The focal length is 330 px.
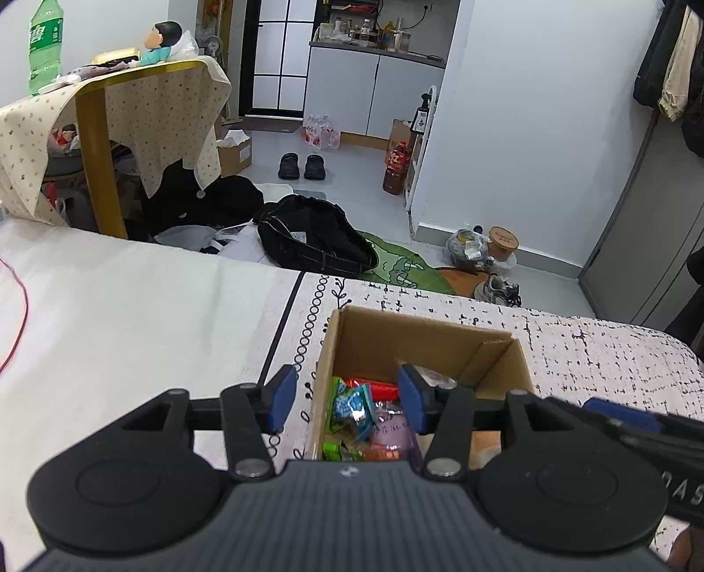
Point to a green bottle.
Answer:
(45, 44)

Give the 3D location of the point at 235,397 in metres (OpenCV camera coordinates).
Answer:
(-0.034, 0.031, 0.091)

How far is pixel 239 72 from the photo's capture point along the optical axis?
7.652ft

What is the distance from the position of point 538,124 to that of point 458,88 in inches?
13.86

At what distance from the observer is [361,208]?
5.067 feet

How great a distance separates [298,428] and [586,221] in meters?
1.56

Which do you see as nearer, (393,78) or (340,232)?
(340,232)

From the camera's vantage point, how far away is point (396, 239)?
4.556 ft

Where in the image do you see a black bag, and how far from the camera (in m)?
(312, 237), 0.940 m

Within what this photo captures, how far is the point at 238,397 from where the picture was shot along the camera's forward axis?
0.299 ft

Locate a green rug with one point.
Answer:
(396,263)

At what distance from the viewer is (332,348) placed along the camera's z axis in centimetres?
21.3

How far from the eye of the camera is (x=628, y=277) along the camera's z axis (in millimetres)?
1026

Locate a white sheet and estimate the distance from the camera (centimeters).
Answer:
[131,308], 33.0 centimeters

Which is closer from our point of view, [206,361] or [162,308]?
[206,361]

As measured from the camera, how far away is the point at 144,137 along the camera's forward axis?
77.2 centimetres

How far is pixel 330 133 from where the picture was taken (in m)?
2.06

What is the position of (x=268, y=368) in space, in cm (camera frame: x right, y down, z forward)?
(-7.8, 7.4, 30.9)

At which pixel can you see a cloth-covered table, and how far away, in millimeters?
(131,115), 716 millimeters

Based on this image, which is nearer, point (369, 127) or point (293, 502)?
point (293, 502)

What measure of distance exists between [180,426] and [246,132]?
271.4cm

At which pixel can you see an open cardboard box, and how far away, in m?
(422, 347), 0.261 m

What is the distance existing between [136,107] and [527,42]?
4.378 feet
